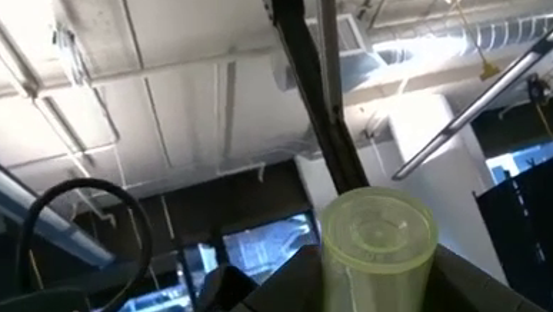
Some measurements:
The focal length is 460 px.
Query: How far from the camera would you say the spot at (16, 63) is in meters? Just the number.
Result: 2.77
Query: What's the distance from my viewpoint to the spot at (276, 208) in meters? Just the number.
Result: 5.28
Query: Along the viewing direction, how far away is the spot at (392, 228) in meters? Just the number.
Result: 0.09
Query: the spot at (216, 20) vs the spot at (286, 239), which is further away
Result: spot at (286, 239)
